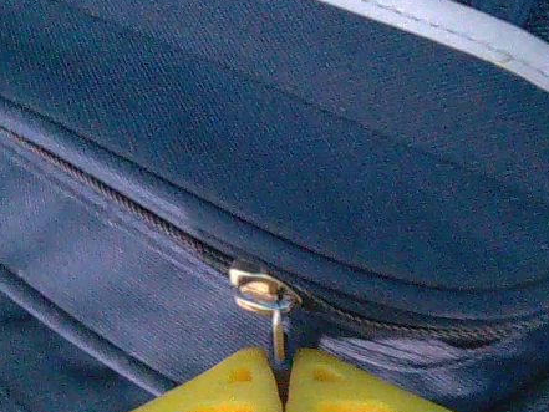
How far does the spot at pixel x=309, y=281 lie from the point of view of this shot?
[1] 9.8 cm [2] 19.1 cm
1
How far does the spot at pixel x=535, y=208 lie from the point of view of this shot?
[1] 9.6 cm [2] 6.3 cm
1
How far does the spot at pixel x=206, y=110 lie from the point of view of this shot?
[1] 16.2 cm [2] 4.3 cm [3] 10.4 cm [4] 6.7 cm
3
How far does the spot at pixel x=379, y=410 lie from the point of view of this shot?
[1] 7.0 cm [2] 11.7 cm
1
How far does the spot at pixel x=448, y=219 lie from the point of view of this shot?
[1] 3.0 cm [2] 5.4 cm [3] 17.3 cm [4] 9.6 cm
4
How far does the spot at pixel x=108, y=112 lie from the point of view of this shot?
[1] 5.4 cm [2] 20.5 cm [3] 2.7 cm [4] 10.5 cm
4
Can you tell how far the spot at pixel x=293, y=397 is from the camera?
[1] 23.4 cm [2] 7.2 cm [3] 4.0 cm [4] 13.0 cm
2
